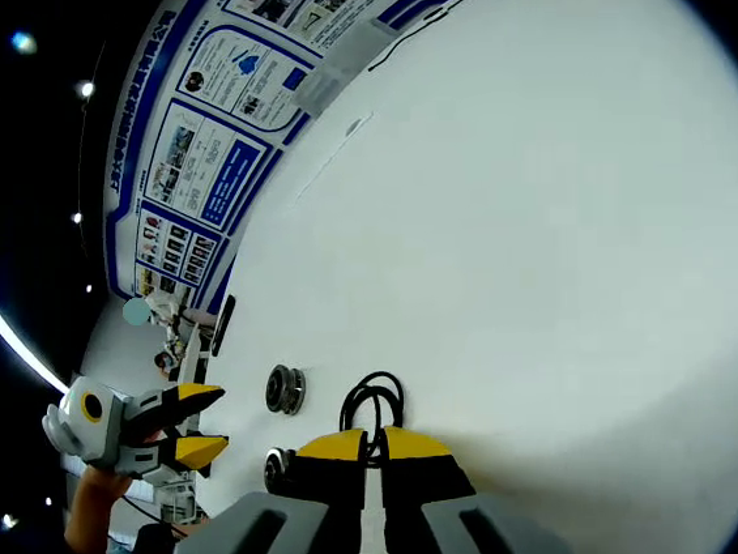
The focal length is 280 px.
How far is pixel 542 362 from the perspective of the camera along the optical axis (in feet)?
0.277

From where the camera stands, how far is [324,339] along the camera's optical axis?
21.3 centimetres

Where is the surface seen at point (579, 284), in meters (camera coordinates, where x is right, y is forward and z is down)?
(0.080, 0.084, 0.001)

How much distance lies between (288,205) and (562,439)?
574 millimetres

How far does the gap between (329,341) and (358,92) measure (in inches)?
25.54

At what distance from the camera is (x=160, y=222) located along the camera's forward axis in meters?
2.296

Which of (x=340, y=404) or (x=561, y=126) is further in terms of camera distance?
(x=340, y=404)

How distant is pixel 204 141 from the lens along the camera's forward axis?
181.8 cm

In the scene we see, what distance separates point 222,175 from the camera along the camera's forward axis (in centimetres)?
210.0

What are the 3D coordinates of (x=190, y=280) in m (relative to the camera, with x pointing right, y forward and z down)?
(-2.255, 2.973, -0.002)

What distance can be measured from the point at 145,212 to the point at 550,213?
10.676ft

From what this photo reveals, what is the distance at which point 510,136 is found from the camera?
14.2cm

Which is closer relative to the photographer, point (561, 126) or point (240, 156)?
point (561, 126)

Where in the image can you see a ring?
[376,399]

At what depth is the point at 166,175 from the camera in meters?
1.943

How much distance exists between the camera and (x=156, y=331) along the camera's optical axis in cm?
325.1

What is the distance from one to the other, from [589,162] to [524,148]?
1.74 inches

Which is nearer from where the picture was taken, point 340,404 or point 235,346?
point 340,404
